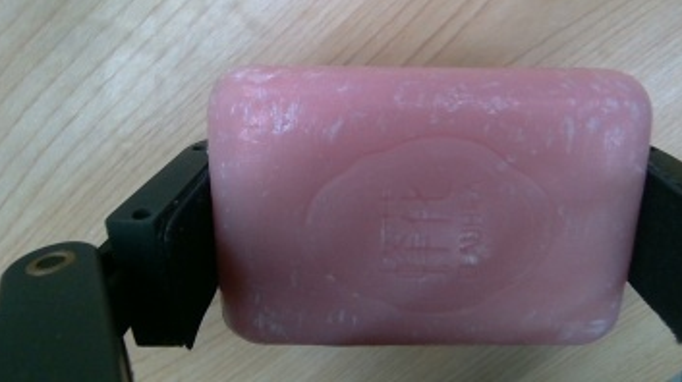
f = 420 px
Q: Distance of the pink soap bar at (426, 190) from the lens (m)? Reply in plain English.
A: The pink soap bar at (426, 190) is at a depth of 0.065m.
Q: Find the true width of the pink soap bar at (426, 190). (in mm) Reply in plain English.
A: The real-world width of the pink soap bar at (426, 190) is close to 46mm.
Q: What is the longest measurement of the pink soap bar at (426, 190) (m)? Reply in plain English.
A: The overall length of the pink soap bar at (426, 190) works out to 0.070m.
